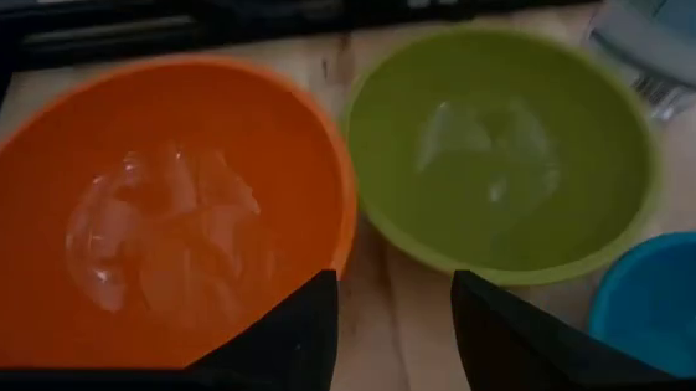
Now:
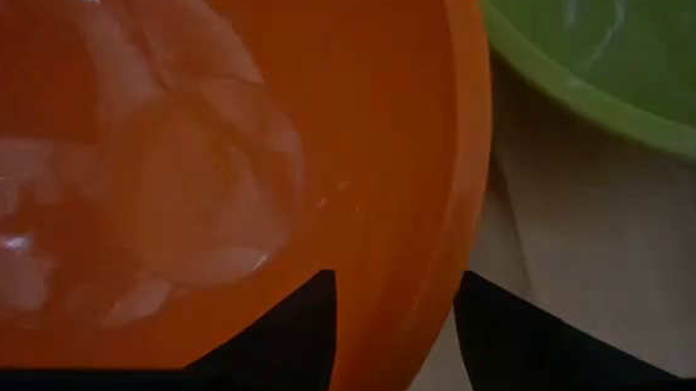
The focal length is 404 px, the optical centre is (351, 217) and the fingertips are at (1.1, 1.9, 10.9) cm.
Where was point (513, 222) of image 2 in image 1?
[395, 319]
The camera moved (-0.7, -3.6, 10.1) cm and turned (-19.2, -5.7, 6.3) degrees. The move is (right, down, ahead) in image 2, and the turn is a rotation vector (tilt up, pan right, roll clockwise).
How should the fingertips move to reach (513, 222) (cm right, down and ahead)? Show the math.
Same point in image 1: (395, 319)
Lens distortion: small
Without the rotation = (395, 319) rotated by (19.2, 5.7, -6.3) degrees = (438, 175)
Parallax in x = 438 - 513 = -75 px
Pixels from centre = 438 - 351 = 87 px
Depth = (focal length * move right - pixels from centre * move ahead) / parallax = (404 * (-0.7) - 87 * 10.1) / (-75) = (-282.8 - 878.7) / (-75) = -1161.5 / (-75) = 15.5 cm
Right of the camera = (x - centre x) * depth / focal length = (513 - 351) * 15.5 / 404 = 6.2 cm
Down from the camera = (y - centre y) * depth / focal length = (222 - 217) * 15.5 / 404 = 0.2 cm
From the fingertips = (right, down, depth) - fingertips = (6.2, 0.2, 15.5) - (1.1, 1.9, 10.9) = (5.1, -1.7, 4.6) cm
Is that point where the fingertips would close? no
